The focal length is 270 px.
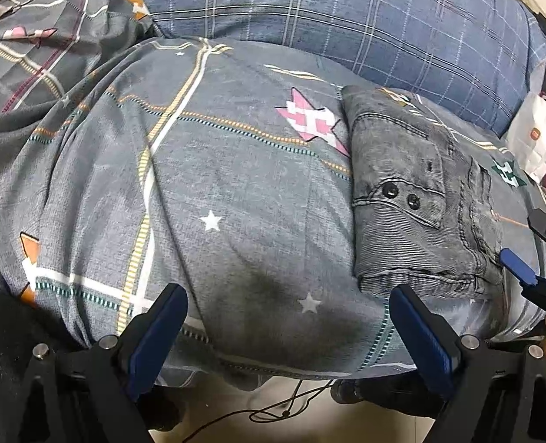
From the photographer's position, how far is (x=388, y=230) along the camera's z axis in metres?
0.186

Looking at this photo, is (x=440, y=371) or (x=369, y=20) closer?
(x=440, y=371)

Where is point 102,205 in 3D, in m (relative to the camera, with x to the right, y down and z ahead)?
(-0.139, -0.012, 0.185)

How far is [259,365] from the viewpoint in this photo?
0.180 meters

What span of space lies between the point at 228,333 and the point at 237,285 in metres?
0.036

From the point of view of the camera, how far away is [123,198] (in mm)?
193

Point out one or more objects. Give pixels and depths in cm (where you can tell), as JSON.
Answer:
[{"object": "grey quilt", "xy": [209, 185], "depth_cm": 21.7}, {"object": "pants", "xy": [412, 211], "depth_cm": 19.6}, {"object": "thin black cable", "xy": [269, 410]}, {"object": "white paper bag", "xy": [540, 132]}]

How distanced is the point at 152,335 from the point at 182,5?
1.779 feet

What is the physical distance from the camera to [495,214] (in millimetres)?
310

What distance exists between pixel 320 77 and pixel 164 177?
0.307 metres

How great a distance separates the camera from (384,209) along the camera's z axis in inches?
7.65

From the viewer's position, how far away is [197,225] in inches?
7.90

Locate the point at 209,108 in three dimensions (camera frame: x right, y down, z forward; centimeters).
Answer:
(-7.1, -12.3, 26.9)

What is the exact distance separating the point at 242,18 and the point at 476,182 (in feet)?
1.573

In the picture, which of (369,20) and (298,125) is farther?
(369,20)

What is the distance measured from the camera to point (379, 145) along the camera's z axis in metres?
0.223

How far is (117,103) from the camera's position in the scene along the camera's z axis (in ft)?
0.777
